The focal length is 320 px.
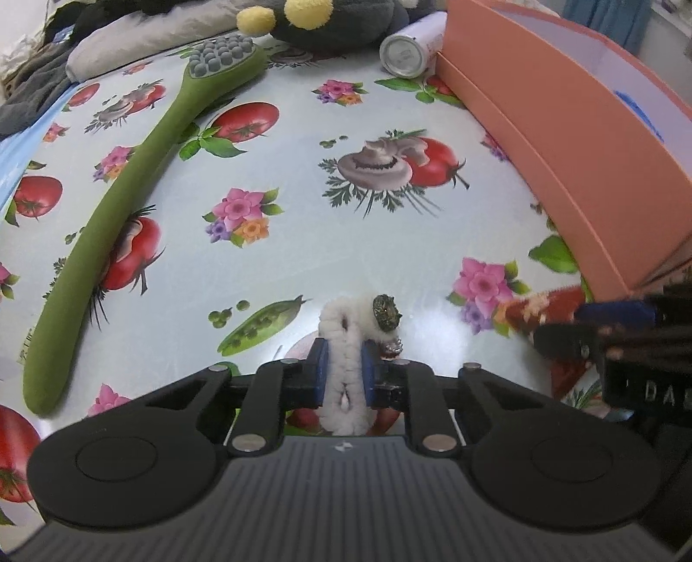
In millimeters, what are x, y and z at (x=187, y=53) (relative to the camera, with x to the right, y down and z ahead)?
(-247, -341, 375)

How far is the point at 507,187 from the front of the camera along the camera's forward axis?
243 millimetres

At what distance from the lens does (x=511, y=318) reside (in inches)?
6.93

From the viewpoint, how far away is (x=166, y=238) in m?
0.21

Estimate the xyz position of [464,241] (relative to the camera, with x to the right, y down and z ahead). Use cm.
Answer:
(8.3, -2.1, 21.4)

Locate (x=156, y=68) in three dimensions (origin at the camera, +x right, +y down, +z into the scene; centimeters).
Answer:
(-29.0, -31.3, 36.0)

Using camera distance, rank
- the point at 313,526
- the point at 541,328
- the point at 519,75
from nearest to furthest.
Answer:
the point at 313,526
the point at 541,328
the point at 519,75

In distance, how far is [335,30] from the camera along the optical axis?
0.30 metres

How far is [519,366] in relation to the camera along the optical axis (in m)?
0.17

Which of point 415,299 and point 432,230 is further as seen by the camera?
point 432,230

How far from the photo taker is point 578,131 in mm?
171

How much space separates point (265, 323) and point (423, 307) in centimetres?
9.4

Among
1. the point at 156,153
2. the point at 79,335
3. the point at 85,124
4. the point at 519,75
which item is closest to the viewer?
the point at 79,335

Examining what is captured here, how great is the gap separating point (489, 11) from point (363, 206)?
0.768ft

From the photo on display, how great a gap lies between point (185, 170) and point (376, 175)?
0.17 m

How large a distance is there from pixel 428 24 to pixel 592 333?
0.41m

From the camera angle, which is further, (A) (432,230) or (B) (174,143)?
(B) (174,143)

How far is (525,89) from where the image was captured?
0.688ft

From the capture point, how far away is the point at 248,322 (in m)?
0.18

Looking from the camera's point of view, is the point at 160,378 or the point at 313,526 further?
the point at 160,378

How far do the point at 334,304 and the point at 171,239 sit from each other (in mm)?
138

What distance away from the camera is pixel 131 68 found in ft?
1.23

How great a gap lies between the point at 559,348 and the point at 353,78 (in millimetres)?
344
